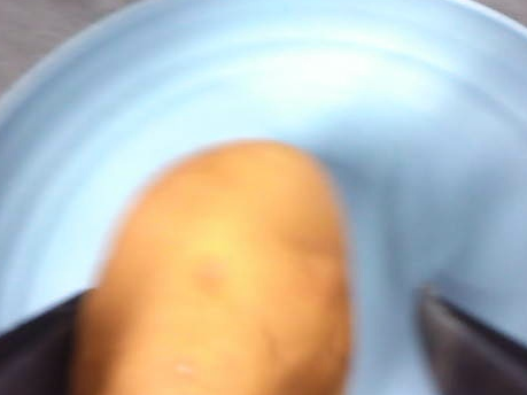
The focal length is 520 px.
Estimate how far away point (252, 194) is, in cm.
9.7
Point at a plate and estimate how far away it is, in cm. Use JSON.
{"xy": [462, 136], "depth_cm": 14.8}
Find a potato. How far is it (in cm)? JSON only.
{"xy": [215, 333], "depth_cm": 8.8}
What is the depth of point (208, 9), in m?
0.148
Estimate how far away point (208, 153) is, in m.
0.109
